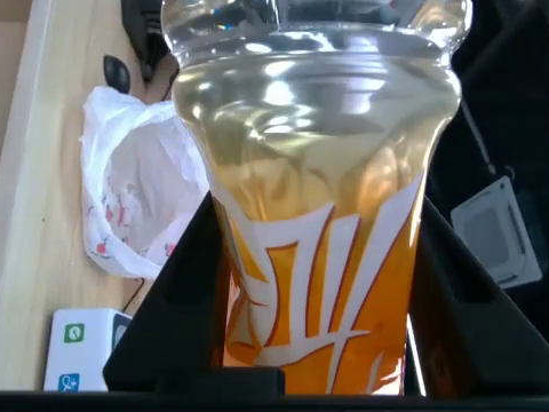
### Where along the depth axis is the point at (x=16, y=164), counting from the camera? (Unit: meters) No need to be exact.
about 0.34 m

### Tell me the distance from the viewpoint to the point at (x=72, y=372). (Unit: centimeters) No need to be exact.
about 35 cm

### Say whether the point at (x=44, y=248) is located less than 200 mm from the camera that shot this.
nope

